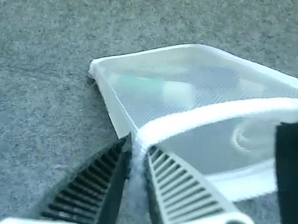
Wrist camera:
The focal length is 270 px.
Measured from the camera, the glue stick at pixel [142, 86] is 11.6 inches away.
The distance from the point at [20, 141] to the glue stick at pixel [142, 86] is 5.6 inches.
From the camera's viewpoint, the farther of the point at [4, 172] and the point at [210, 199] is the point at [4, 172].
